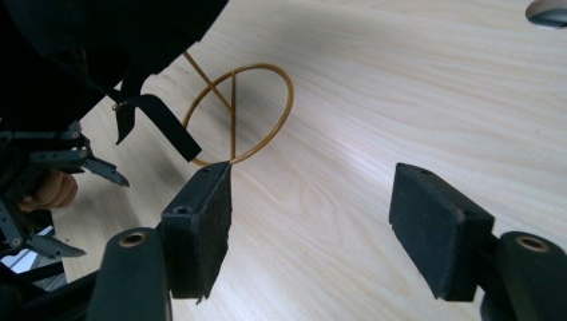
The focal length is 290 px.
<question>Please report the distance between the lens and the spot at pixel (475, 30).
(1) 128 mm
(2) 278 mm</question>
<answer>2</answer>
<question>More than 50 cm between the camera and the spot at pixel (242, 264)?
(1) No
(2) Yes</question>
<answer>1</answer>
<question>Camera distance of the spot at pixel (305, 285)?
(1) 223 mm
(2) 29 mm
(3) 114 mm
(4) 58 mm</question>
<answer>1</answer>
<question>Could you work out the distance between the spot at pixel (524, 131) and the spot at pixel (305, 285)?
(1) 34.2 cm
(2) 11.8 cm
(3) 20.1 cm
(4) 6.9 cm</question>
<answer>3</answer>
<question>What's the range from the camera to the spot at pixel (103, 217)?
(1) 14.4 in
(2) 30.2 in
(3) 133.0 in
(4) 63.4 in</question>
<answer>1</answer>
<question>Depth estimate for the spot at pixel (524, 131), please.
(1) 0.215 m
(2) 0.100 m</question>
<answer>1</answer>
